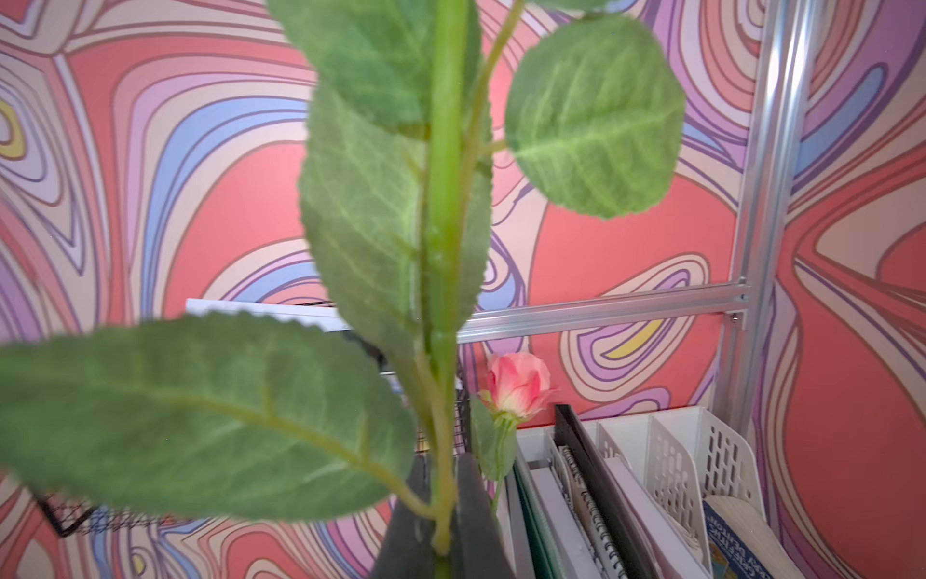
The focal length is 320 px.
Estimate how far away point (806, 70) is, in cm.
37.7
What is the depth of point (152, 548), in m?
0.516
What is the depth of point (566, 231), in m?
0.445
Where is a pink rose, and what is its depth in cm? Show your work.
Position in the image: (516, 394)
Opposite edges: (489, 375), (549, 398)
Apparent size = sqrt((549 - 489)^2 + (398 - 375)^2) = 64 px
Real size: about 6.1 cm
Depth = focal length * real size / apparent size = 320 * 6.1 / 64 = 30.5 cm
